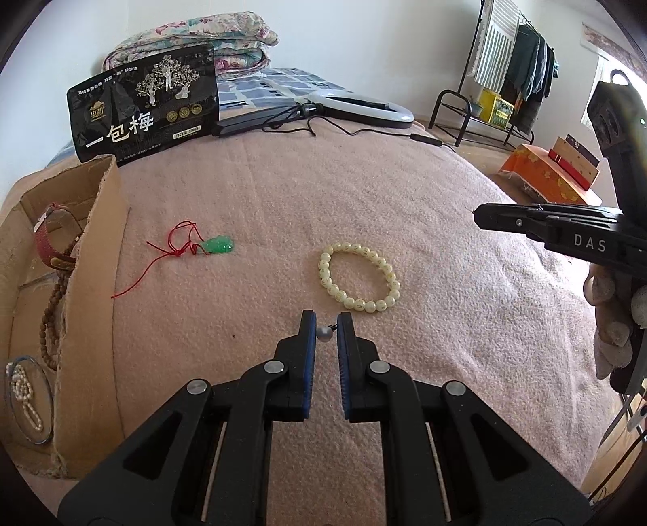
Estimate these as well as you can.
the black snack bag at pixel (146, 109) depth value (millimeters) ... 242
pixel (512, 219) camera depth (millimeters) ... 131
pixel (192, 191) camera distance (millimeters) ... 229
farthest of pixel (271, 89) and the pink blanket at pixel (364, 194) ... pixel (271, 89)
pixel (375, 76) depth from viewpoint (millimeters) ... 1437
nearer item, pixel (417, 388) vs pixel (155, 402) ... pixel (417, 388)
